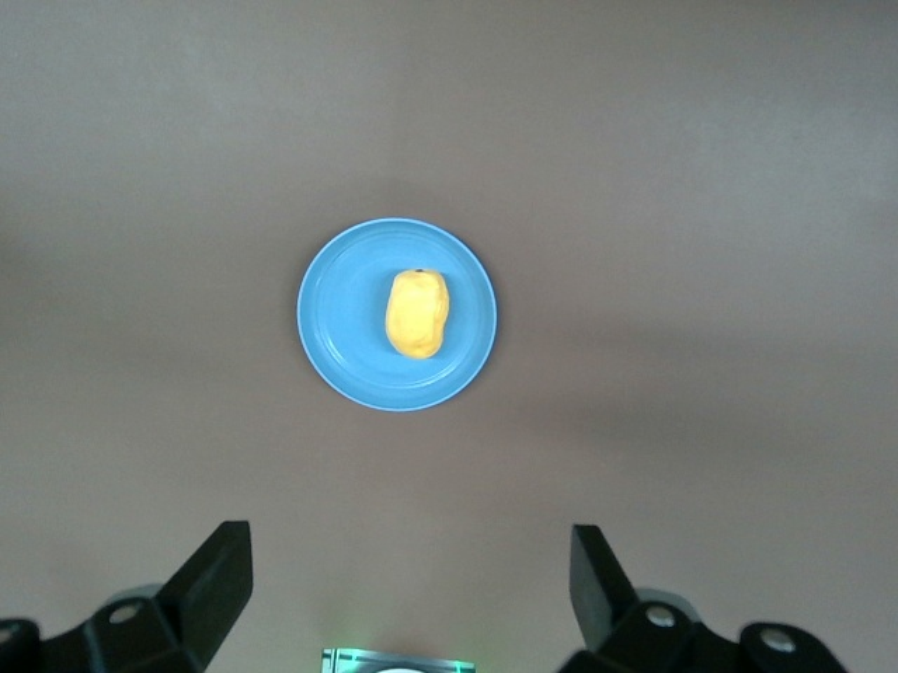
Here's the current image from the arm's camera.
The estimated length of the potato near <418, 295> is nine centimetres.
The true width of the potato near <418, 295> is six centimetres.
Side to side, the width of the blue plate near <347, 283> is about twenty centimetres.
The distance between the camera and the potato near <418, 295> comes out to fifty-two centimetres.
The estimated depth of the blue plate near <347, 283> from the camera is fifty-six centimetres.
